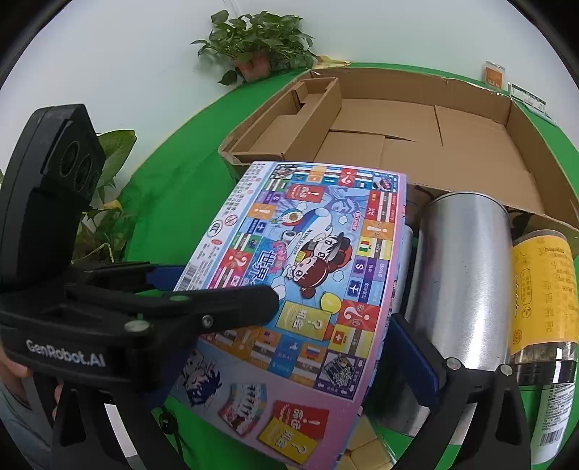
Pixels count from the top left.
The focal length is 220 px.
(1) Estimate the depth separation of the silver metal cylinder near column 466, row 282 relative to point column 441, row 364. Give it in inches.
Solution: Around 1.3 inches, I think.
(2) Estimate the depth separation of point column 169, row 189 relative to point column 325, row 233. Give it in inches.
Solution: Around 10.6 inches, I think.
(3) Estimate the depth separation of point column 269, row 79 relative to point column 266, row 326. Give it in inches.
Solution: Around 24.1 inches, I think.
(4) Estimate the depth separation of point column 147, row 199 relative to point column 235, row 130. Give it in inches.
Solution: Around 6.0 inches, I think.
